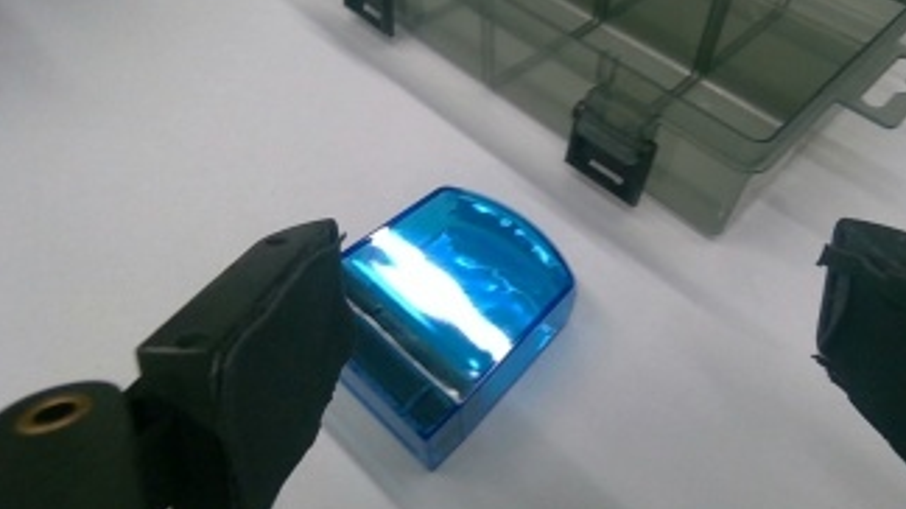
The width across the blue translucent box at 457,275 works out to 5.8 centimeters.
In terms of distance to the camera, between the blue translucent box at 457,275 and the grey compartment box at 678,9 the larger belongs to the grey compartment box.
